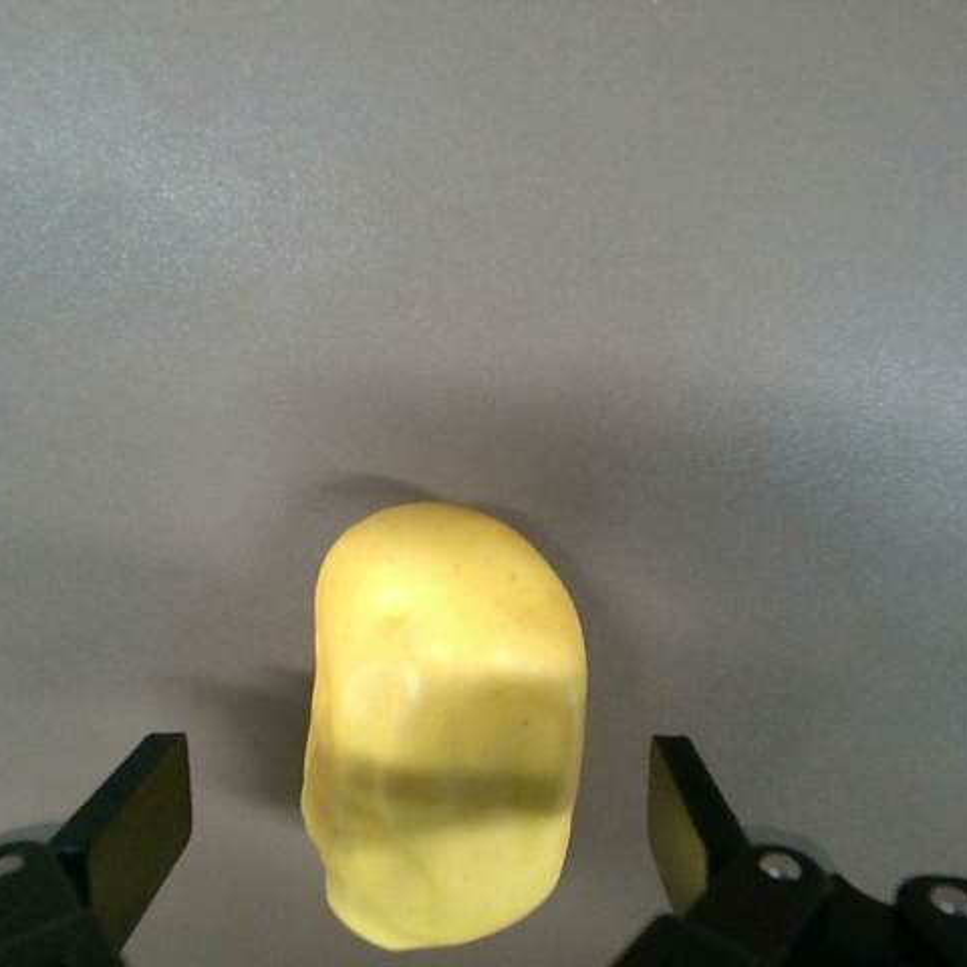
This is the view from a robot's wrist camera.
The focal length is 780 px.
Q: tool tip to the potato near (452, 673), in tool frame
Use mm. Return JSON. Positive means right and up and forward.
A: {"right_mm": 8, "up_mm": 34, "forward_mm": -30}
